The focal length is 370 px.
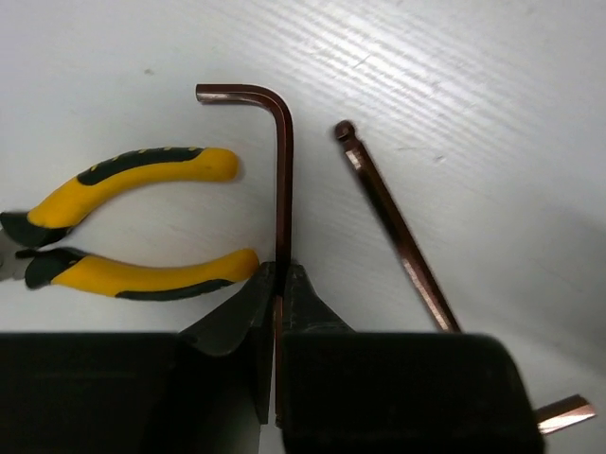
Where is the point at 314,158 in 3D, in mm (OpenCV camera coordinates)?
(7, -27, 140)

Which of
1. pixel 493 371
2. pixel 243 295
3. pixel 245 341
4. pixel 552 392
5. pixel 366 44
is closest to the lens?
pixel 493 371

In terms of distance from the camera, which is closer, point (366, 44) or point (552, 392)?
point (366, 44)

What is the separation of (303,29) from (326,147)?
41 millimetres

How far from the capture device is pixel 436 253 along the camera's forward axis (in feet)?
0.482

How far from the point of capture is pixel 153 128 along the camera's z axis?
14.0cm

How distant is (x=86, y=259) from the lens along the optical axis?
148 mm

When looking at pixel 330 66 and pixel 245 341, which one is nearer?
pixel 245 341

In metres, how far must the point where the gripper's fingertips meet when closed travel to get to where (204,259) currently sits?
0.033

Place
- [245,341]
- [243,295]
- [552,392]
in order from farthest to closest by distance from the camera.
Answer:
[552,392]
[243,295]
[245,341]

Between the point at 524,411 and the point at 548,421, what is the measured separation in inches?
6.86

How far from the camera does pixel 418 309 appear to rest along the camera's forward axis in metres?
0.154

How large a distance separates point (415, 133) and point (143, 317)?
0.444 ft

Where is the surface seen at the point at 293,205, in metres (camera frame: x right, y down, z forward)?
(-0.001, -0.010, 0.145)

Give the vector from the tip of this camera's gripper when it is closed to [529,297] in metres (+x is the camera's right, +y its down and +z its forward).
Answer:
(0.100, 0.010, 0.000)

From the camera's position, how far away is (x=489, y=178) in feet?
0.453

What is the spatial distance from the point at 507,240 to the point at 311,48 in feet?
0.341

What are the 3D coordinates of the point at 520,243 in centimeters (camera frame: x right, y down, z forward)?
(8.8, 0.5, 14.4)

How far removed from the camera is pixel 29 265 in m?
0.150

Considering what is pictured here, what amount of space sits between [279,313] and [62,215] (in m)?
0.091

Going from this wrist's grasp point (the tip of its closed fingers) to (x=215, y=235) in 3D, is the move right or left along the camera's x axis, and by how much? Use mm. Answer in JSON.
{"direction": "left", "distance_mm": 27}

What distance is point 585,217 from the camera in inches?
5.50

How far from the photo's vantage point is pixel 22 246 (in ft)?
0.488

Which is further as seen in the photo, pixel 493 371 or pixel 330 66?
pixel 330 66

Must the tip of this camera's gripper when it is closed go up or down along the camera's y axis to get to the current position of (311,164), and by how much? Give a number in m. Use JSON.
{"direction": "up", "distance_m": 0.042}

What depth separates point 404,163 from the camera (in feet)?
0.453

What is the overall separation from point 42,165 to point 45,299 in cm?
6.0
